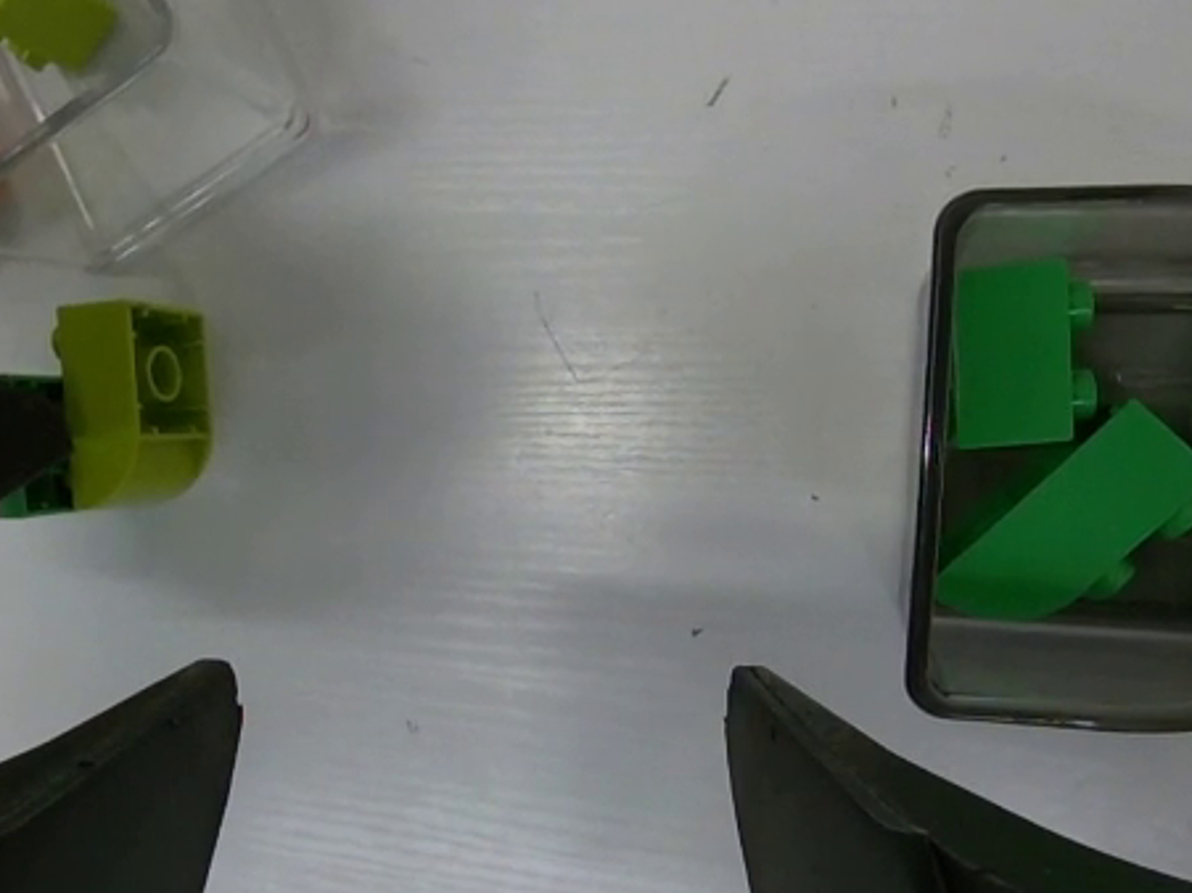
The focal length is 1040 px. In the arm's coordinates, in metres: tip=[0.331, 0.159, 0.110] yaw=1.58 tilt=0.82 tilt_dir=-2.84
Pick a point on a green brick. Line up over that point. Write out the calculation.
Green brick: pixel (1119, 490)
Where the gripper would land: (618, 601)
Offset right in the picture ≈ 0.095 m
Offset up in the picture ≈ 0.028 m
Picture right, in the arm's axes = (cos(yaw), sin(yaw)) = (cos(1.58), sin(1.58)) = (-0.009, 1.000)
Picture up, in the arm's axes = (-sin(yaw), cos(yaw)) = (-1.000, -0.009)
Move = offset right · picture right + offset up · picture up = 0.095 · (-0.009, 1.000) + 0.028 · (-1.000, -0.009) = (-0.029, 0.095) m
Goal = tip + move = (0.331, 0.159) + (-0.029, 0.095) = (0.302, 0.254) m
Length of the move = √((-0.029)² + 0.095²) = 0.099 m
Already lined up (within 0.02 m)? 0.099 ≥ 0.02, so no
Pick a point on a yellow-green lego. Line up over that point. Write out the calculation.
Yellow-green lego: pixel (133, 357)
Where the gripper would land: (618, 601)
Offset right in the picture ≈ -0.104 m
Offset up in the picture ≈ 0.056 m
Picture right, in the arm's axes = (cos(yaw), sin(yaw)) = (cos(1.58), sin(1.58)) = (-0.009, 1.000)
Picture up, in the arm's axes = (-sin(yaw), cos(yaw)) = (-1.000, -0.009)
Move = offset right · picture right + offset up · picture up = -0.104 · (-0.009, 1.000) + 0.056 · (-1.000, -0.009) = (-0.055, -0.105) m
Goal = tip + move = (0.331, 0.159) + (-0.055, -0.105) = (0.276, 0.054) m
Length of the move = √((-0.055)² + (-0.105)²) = 0.119 m
Already lined up (within 0.02 m)? 0.119 ≥ 0.02, so no
